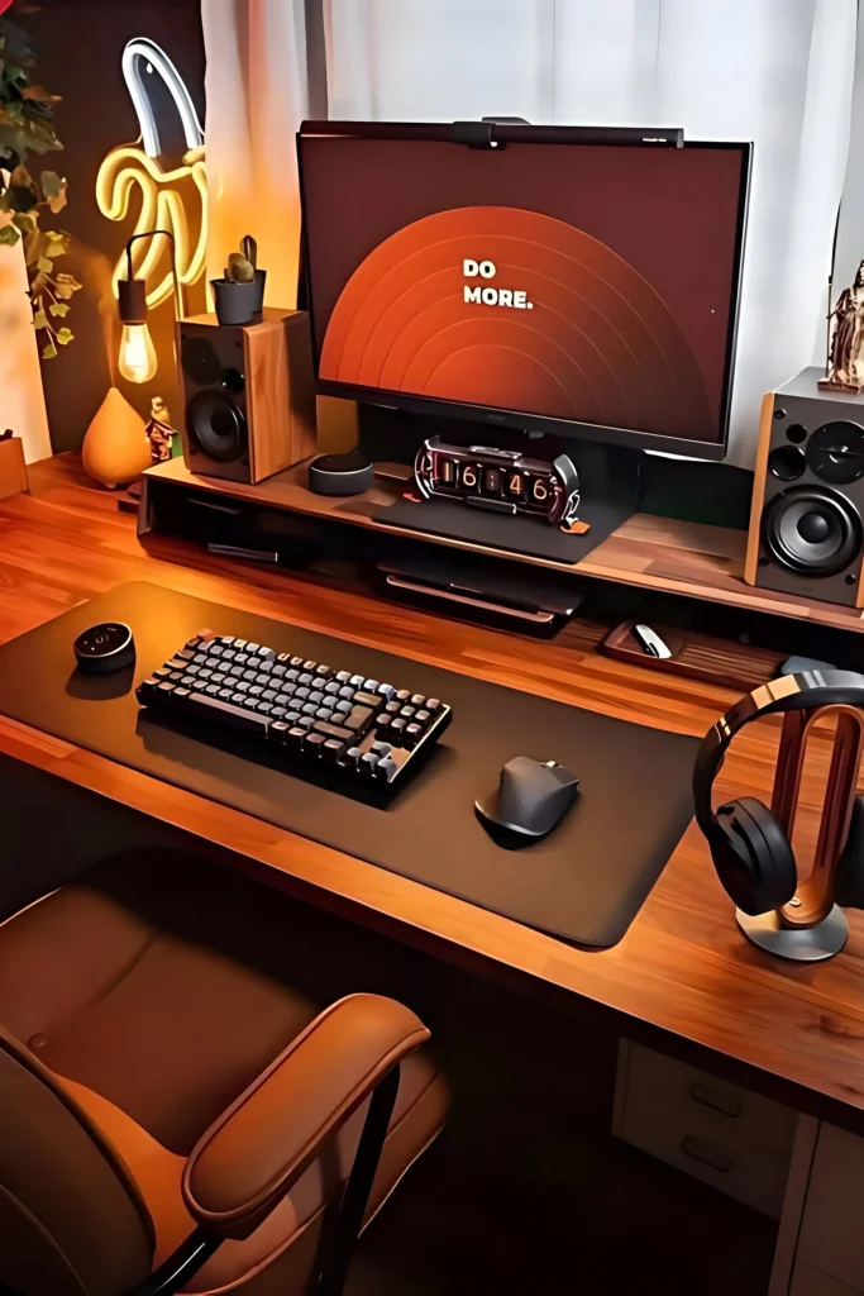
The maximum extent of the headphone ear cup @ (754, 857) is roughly 0.10 meters.
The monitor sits 1.99 meters from the camera.
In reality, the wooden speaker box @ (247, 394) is 0.18 meters wide.
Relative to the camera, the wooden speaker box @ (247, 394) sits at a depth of 2.20 meters.
